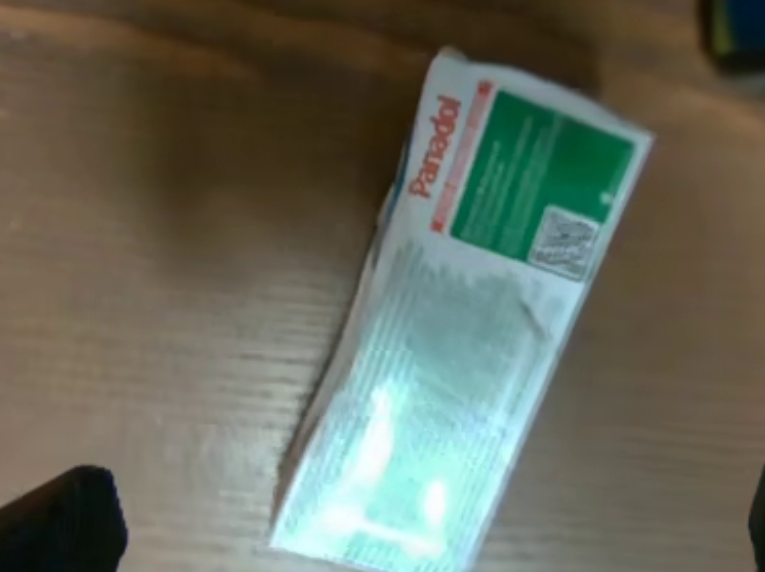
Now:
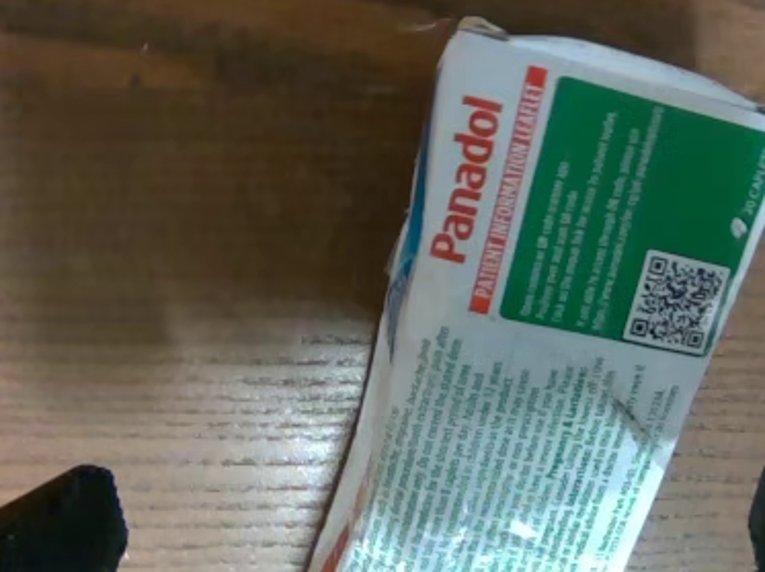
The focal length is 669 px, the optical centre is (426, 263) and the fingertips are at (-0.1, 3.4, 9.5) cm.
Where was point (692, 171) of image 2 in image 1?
[578, 158]
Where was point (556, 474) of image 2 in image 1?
[479, 350]
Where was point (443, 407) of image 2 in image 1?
[407, 292]
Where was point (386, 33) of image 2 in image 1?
[387, 60]
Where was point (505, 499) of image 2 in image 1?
[444, 363]
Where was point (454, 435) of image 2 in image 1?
[413, 312]
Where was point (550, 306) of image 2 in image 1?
[482, 234]
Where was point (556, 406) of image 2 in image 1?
[482, 301]
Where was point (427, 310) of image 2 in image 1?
[403, 229]
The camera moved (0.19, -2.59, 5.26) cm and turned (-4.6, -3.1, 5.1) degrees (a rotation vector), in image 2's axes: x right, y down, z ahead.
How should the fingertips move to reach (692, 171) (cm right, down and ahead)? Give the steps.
Same point in image 1: (578, 158)
Lens distortion: small
Without the rotation = (578, 158) rotated by (4.6, 3.1, -5.1) degrees = (607, 85)
Shift in y = 85 - 171 = -86 px
Pixels from centre = 85 - 263 = -178 px
Depth = (focal length * move down - pixels from centre * move ahead) / shift = (669 * (-2.59) - (-178) * 5.26) / (-86) = (-1732.71 - (-936.28)) / (-86) = -796.43 / (-86) = 9.3 cm
Right of the camera = (x - centre x) * depth / focal length = (692 - 426) * 9.3 / 669 = 3.7 cm
Down from the camera = (y - centre y) * depth / focal length = (171 - 263) * 9.3 / 669 = -1.3 cm
From the fingertips = (right, down, depth) - fingertips = (3.7, -1.3, 9.3) - (-0.1, 3.4, 9.5) = (3.8, -4.7, -0.2) cm
Would the fingertips close on that exact spot? no
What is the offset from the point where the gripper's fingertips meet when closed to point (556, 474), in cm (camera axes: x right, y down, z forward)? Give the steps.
Same point in image 1: (479, 350)
Lens distortion: small
Without the rotation = (479, 350) rotated by (4.6, 3.1, -5.1) degrees = (520, 290)
Shift in y = 290 - 474 = -184 px
Pixels from centre = 290 - 263 = 27 px
Depth = (focal length * move down - pixels from centre * move ahead) / shift = (669 * (-2.59) - 27 * 5.26) / (-184) = (-1732.71 - 142.02) / (-184) = -1874.73 / (-184) = 10.2 cm
Right of the camera = (x - centre x) * depth / focal length = (556 - 426) * 10.2 / 669 = 2.0 cm
Down from the camera = (y - centre y) * depth / focal length = (474 - 263) * 10.2 / 669 = 3.2 cm
From the fingertips = (right, down, depth) - fingertips = (2.0, 3.2, 10.2) - (-0.1, 3.4, 9.5) = (2.1, -0.2, 0.7) cm
Would the fingertips close on that exact spot? maybe
